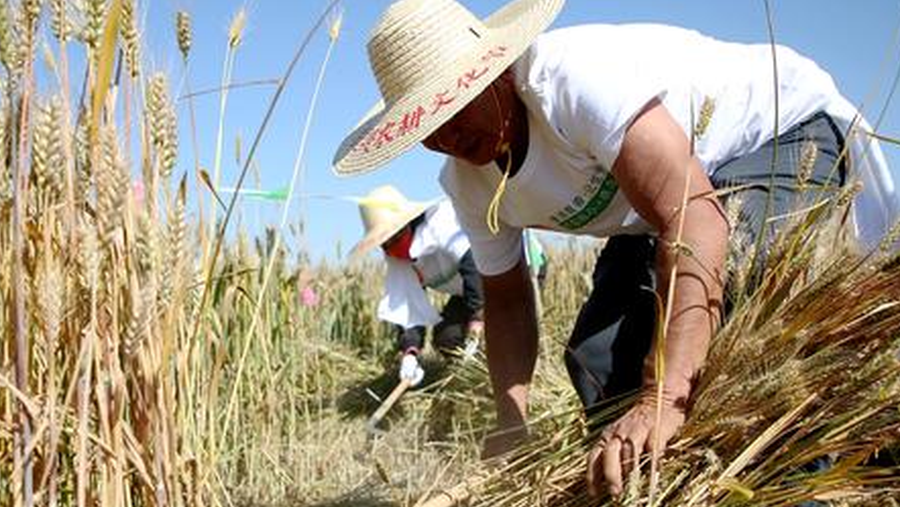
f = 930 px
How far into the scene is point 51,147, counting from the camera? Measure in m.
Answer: 0.851 meters
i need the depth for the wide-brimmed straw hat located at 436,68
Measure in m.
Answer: 1.333 meters
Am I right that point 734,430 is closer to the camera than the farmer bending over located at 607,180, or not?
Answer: Yes
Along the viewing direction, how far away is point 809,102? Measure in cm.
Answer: 142.4 centimeters
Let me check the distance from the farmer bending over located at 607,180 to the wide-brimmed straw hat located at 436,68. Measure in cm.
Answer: 30.1 centimeters
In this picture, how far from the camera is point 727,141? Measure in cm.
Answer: 141.9 centimeters
